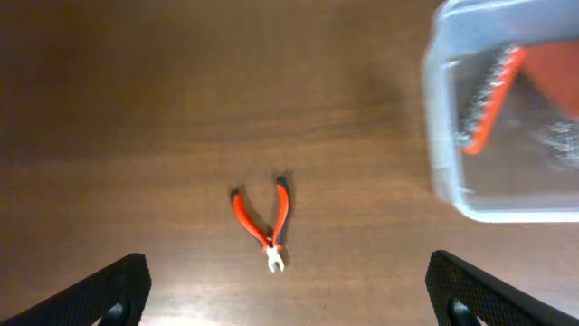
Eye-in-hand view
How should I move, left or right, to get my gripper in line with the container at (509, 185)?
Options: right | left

right

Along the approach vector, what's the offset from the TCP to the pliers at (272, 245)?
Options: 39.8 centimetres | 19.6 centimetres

19.6 centimetres

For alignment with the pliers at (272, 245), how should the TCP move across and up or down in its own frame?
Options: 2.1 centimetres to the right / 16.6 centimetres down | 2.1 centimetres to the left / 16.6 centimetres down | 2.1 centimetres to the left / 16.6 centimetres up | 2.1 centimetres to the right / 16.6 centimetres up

2.1 centimetres to the left / 16.6 centimetres down

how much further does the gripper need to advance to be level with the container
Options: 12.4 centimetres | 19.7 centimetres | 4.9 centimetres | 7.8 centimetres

19.7 centimetres

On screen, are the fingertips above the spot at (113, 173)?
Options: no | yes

no

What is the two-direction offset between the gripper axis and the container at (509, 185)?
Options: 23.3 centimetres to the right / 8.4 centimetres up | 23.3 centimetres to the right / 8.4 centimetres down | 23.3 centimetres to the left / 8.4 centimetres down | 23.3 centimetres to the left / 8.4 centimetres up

23.3 centimetres to the right / 8.4 centimetres down

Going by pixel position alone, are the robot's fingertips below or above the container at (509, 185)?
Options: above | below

below

